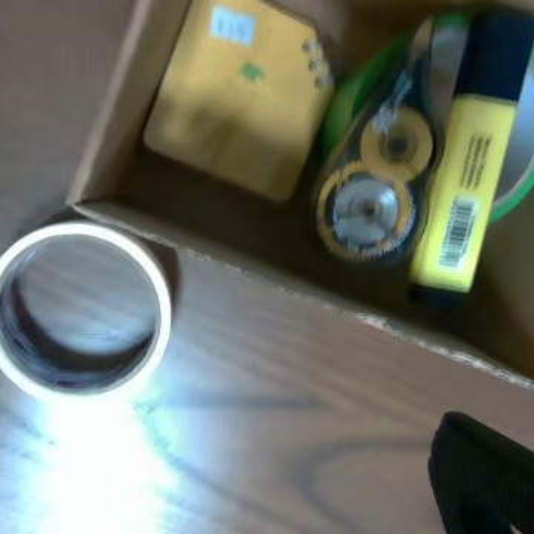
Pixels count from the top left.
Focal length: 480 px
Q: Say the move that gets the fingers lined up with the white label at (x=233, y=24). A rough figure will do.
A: Shift it 14 mm right and 76 mm up.
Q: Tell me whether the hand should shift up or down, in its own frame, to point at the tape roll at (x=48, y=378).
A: Move down.
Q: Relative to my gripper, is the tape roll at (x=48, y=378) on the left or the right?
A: From what I can see, left.
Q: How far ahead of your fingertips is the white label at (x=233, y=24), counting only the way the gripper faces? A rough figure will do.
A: The white label at (x=233, y=24): 183 mm.
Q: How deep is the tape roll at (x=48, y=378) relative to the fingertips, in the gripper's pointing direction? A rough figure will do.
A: Something like 122 mm.
